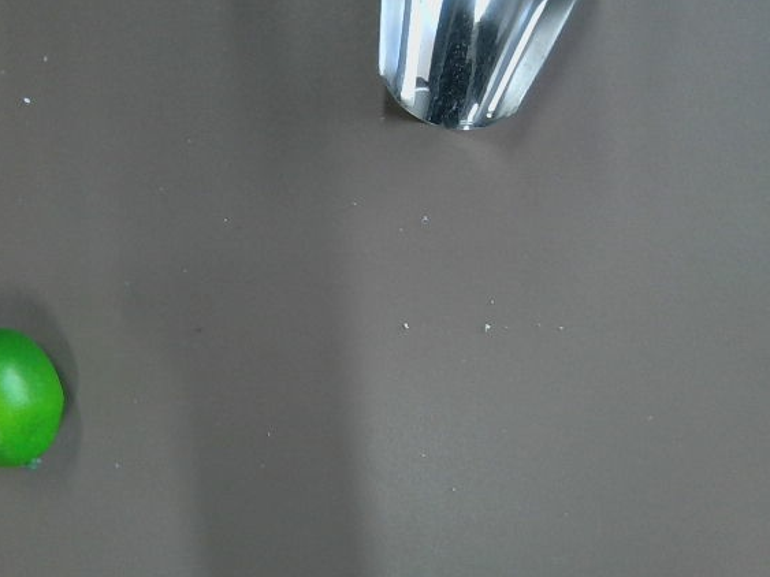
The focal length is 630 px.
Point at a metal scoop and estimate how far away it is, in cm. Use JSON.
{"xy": [482, 14], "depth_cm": 28.8}
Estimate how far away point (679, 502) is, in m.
0.319
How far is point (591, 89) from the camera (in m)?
0.308
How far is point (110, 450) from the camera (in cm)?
33.4
